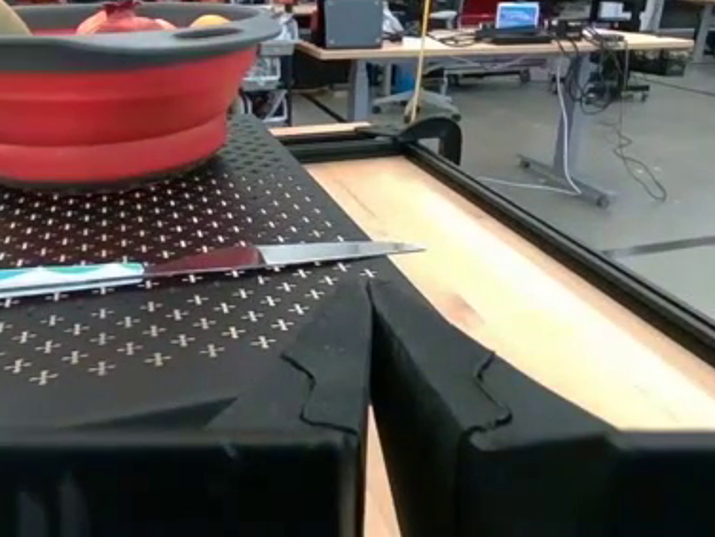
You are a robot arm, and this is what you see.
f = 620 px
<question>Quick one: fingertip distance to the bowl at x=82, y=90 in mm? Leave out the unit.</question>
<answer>191</answer>
